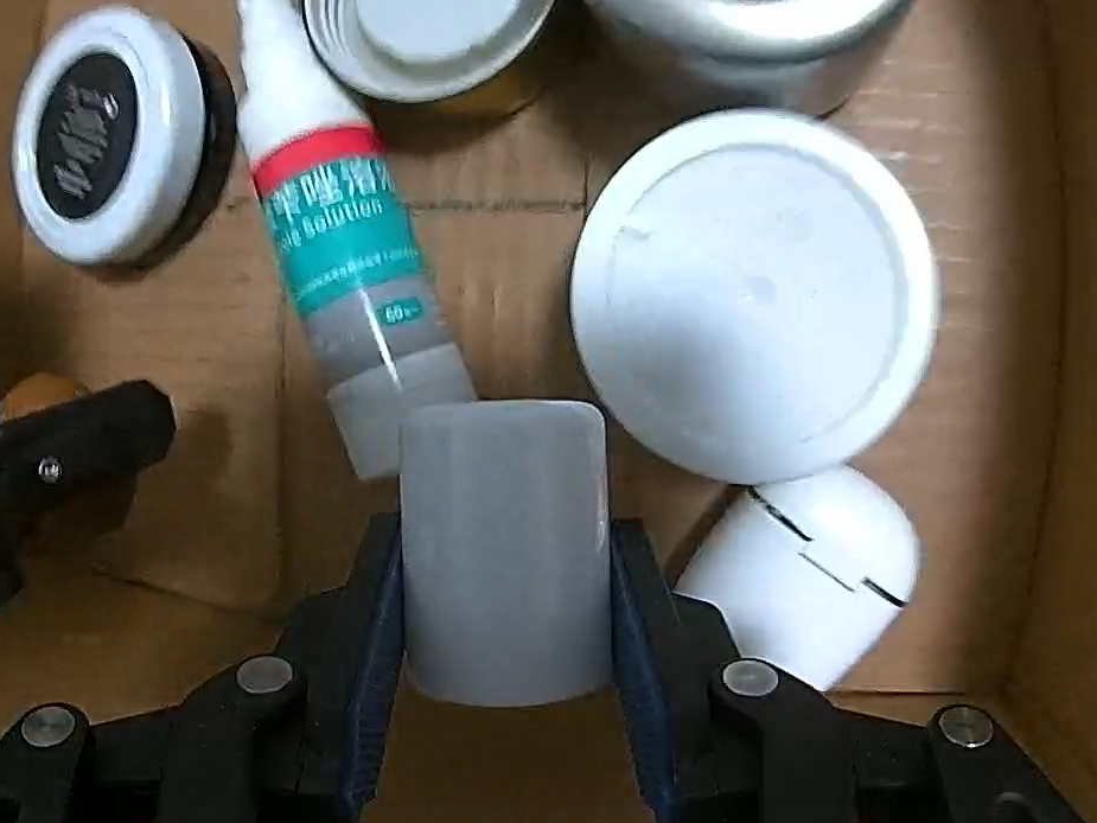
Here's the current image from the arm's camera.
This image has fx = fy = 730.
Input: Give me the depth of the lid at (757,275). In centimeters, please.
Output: 11.3
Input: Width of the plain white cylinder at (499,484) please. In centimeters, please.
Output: 3.0
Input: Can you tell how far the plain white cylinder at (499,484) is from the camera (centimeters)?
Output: 9.9
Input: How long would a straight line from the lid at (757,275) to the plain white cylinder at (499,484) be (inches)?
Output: 2.1
